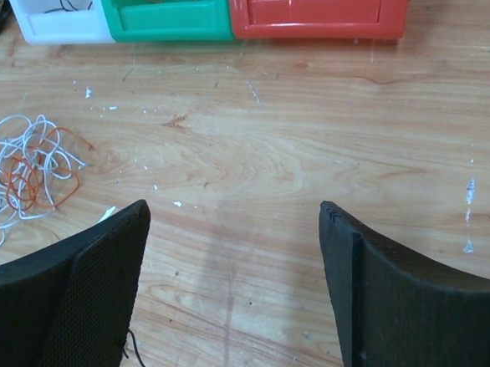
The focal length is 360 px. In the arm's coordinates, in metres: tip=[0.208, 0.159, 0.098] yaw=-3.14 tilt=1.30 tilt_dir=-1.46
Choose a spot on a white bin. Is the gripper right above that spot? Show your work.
White bin: pixel (61, 19)
Where the gripper would land: (289, 249)
Offset right in the image ≈ -0.202 m
Offset up in the image ≈ 0.218 m
Image right, in the arm's axes = (cos(yaw), sin(yaw)) = (cos(-3.14), sin(-3.14)) = (-1.000, -0.002)
Image up, in the arm's axes = (-sin(yaw), cos(yaw)) = (0.002, -1.000)
Move = offset right × image right + offset up × image up = -0.202 × (-1.000, -0.002) + 0.218 × (0.002, -1.000) = (0.202, -0.218) m
Goal = tip + move = (0.208, 0.159) + (0.202, -0.218) = (0.410, -0.059) m
Length of the move = √(0.202² + (-0.218)²) = 0.297 m
Lined up (within 0.02 m)? 0.297 ≥ 0.02, so no
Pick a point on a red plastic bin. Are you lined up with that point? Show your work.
Red plastic bin: pixel (349, 12)
Where the gripper would land: (289, 249)
Offset right in the image ≈ 0.056 m
Offset up in the image ≈ 0.142 m
Image right, in the arm's axes = (cos(yaw), sin(yaw)) = (cos(-3.14), sin(-3.14)) = (-1.000, -0.002)
Image up, in the arm's axes = (-sin(yaw), cos(yaw)) = (0.002, -1.000)
Move = offset right × image right + offset up × image up = 0.056 × (-1.000, -0.002) + 0.142 × (0.002, -1.000) = (-0.056, -0.142) m
Goal = tip + move = (0.208, 0.159) + (-0.056, -0.142) = (0.152, 0.017) m
Length of the move = √((-0.056)² + (-0.142)²) = 0.153 m
Lined up (within 0.02 m)? 0.153 ≥ 0.02, so no
